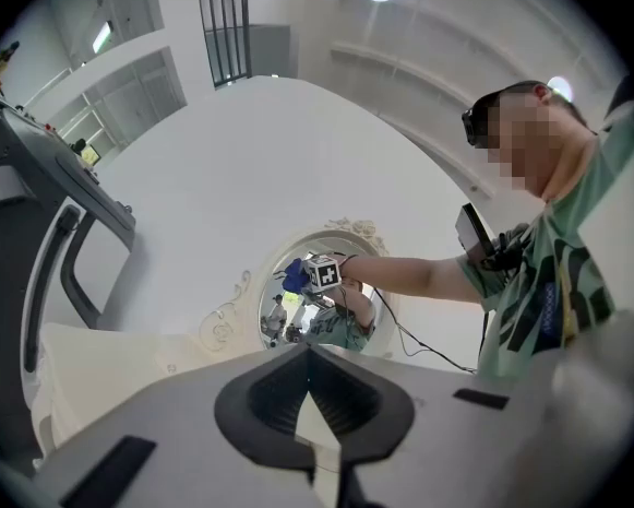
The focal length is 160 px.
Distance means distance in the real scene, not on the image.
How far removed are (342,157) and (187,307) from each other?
1064 mm

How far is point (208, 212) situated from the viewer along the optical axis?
0.629m

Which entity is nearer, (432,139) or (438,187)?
(438,187)

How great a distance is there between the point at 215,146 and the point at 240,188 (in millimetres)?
458

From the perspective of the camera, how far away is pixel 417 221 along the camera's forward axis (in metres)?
0.805

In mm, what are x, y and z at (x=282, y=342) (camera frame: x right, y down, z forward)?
(-119, 308, 517)

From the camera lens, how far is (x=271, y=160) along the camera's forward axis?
0.794 m

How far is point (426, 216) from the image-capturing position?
0.836 m

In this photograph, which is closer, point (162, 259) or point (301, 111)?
point (162, 259)

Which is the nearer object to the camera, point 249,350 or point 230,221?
point 249,350

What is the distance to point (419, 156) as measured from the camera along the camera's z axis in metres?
1.137

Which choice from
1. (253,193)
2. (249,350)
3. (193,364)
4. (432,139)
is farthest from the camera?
(432,139)

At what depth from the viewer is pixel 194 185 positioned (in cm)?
68.2

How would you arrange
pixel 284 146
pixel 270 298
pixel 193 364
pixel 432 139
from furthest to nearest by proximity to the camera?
pixel 432 139 → pixel 284 146 → pixel 270 298 → pixel 193 364

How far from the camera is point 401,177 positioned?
934mm

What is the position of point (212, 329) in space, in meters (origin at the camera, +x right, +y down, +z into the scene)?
(-0.352, 0.253, 0.460)

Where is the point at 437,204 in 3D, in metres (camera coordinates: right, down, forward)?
(0.762, -0.317, 0.910)

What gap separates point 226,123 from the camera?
932 mm

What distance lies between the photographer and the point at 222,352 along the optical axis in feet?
1.439

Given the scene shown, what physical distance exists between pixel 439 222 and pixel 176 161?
1630mm

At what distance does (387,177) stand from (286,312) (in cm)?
91.7

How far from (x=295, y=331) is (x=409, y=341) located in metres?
0.455

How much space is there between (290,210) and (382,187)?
20.93 inches
